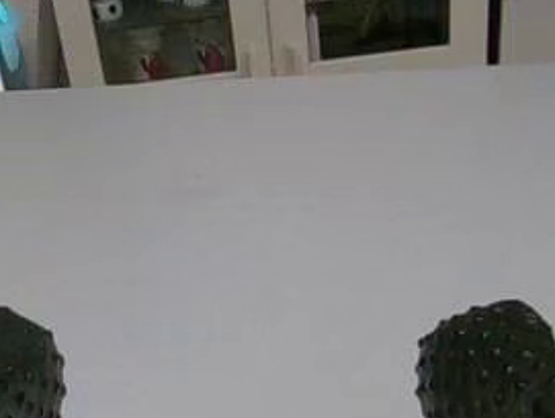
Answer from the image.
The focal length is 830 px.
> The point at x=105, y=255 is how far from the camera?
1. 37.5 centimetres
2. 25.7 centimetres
1
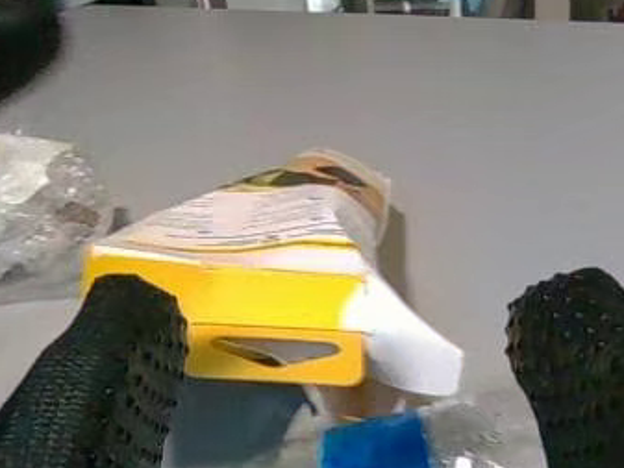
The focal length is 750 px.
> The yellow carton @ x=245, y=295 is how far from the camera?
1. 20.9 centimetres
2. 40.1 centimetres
1
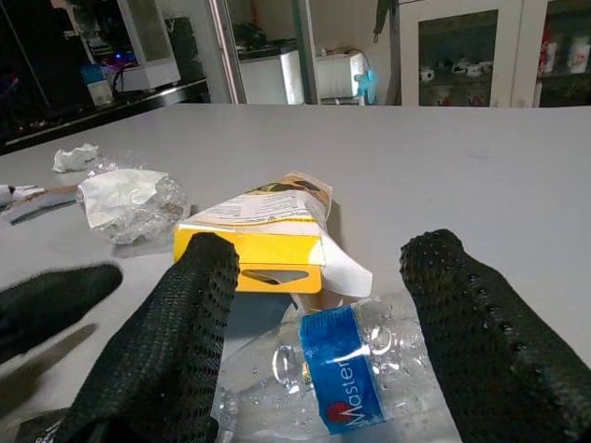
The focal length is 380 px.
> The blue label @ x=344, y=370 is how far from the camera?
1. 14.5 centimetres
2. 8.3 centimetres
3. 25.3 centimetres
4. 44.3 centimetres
1
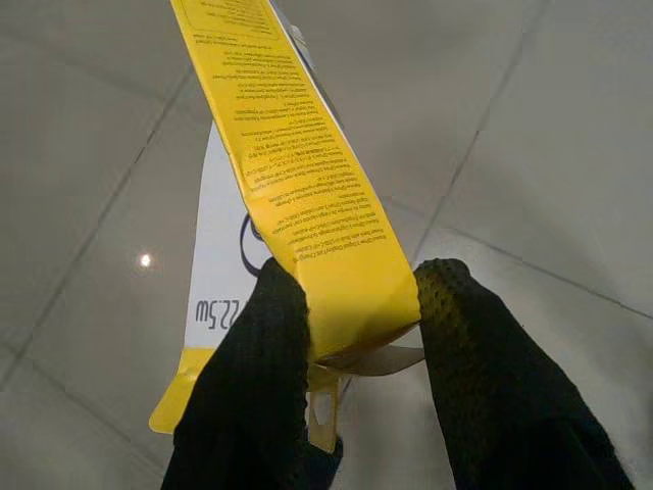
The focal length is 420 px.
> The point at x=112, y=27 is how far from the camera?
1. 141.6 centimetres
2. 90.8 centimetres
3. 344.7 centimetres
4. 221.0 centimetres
2
